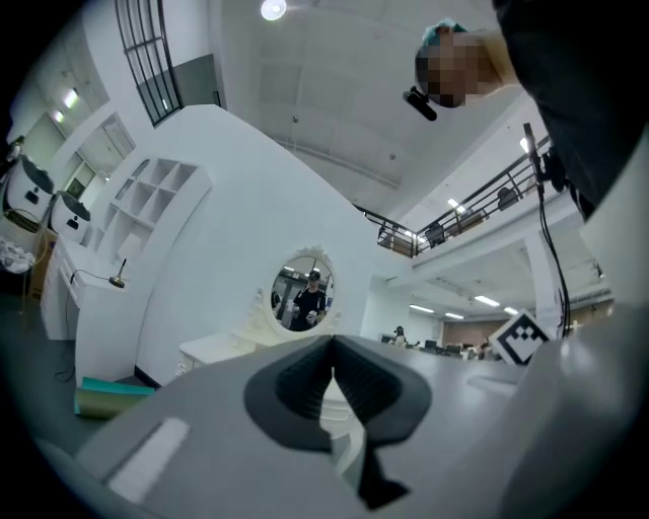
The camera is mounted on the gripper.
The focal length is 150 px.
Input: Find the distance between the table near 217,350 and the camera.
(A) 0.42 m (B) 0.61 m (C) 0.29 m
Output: (B)
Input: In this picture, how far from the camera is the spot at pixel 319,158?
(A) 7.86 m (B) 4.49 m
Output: (B)
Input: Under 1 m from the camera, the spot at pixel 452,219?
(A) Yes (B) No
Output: (B)
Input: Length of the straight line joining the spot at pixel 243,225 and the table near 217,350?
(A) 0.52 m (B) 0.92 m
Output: (B)
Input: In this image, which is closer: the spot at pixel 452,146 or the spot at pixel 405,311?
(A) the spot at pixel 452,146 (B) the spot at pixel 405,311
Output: (A)
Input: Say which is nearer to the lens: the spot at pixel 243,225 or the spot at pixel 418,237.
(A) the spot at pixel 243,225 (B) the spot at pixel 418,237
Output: (A)
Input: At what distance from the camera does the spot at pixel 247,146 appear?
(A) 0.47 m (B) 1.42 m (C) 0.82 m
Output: (B)
